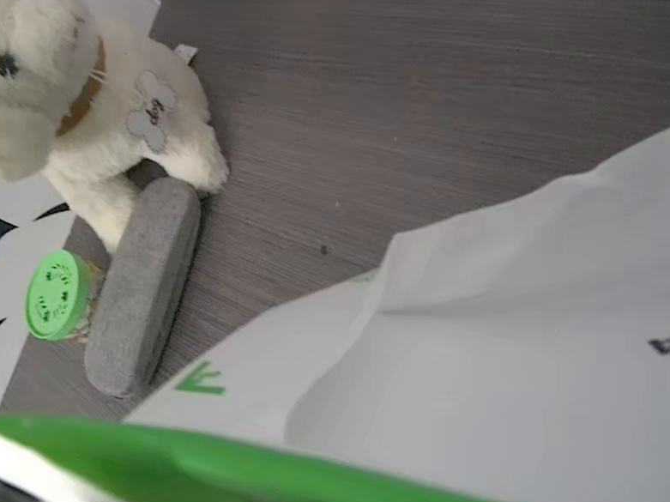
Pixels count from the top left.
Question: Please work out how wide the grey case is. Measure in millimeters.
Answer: 61

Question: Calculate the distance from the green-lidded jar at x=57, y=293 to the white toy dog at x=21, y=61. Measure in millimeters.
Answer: 184

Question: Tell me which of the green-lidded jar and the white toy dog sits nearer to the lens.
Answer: white toy dog

